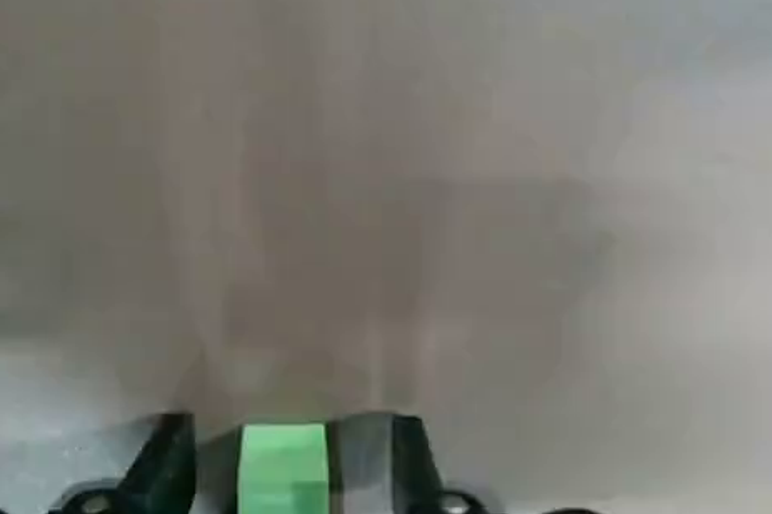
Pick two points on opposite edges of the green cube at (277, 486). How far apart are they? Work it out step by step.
Physical span ≈ 1.9 cm
Opposite edges: (239, 486), (329, 486)
Span in the image = 329 - 239 = 90 px
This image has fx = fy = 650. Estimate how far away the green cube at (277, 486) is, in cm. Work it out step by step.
Distance = focal length × physical span / span in the image = 650 × 1.9 / 90 = 13.7 cm
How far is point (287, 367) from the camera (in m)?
0.150
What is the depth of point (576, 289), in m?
0.148
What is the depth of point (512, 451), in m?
0.164
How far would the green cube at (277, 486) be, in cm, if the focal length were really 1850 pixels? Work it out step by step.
Distance = focal length × physical span / span in the image = 1850 × 1.9 / 90 = 39.1 cm
